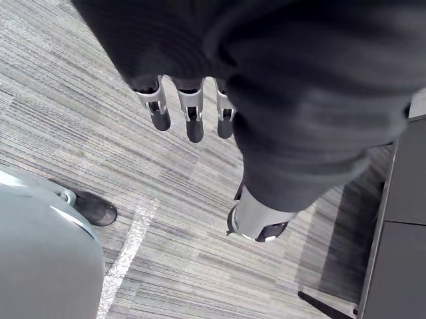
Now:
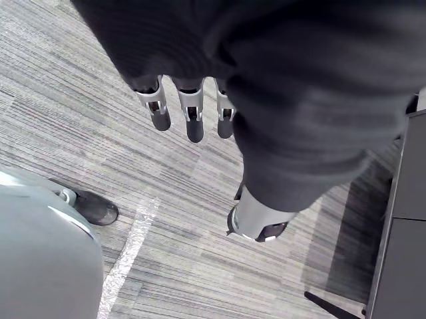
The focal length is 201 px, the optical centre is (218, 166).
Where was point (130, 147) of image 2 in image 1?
[129, 148]
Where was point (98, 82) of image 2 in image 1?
[99, 82]
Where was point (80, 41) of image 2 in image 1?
[81, 41]
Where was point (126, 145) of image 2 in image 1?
[125, 146]
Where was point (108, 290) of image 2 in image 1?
[106, 290]
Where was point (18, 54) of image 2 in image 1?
[18, 53]
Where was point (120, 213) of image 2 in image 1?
[119, 214]
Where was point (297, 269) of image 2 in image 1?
[292, 269]
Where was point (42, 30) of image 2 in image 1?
[43, 29]
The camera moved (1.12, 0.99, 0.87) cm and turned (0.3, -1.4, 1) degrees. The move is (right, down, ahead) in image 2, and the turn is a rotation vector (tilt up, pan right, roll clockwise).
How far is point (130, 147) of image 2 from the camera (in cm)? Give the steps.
Same point in image 1: (129, 148)
Lens distortion: small
Corrected for the turn = (129, 148) rotated by (-0.3, 1.4, -1) degrees = (135, 151)
Disparity in x = 135 - 130 = 5 px, too small to triangulate
Estimated depth ~ 57.1 cm
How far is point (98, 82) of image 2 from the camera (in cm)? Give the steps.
Same point in image 1: (99, 82)
Lens distortion: small
Corrected for the turn = (99, 82) rotated by (-0.3, 1.4, -1) degrees = (104, 86)
Disparity in x = 104 - 98 = 6 px, too small to triangulate
Estimated depth ~ 54.4 cm
